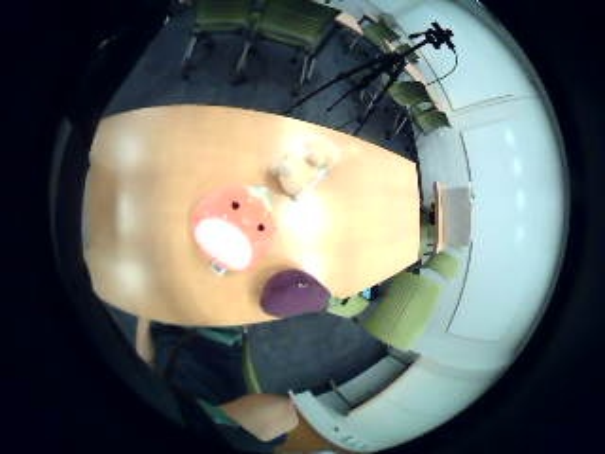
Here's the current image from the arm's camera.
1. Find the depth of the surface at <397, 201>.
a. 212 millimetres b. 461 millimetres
b. 461 millimetres
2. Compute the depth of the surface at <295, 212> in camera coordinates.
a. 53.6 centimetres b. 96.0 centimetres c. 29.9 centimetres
c. 29.9 centimetres
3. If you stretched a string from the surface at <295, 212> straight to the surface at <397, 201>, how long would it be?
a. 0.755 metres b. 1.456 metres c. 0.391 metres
c. 0.391 metres
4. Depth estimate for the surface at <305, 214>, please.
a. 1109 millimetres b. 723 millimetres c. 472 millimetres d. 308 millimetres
d. 308 millimetres
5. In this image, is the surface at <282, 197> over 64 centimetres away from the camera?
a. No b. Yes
a. No
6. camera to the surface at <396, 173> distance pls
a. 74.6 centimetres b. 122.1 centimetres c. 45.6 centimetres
c. 45.6 centimetres
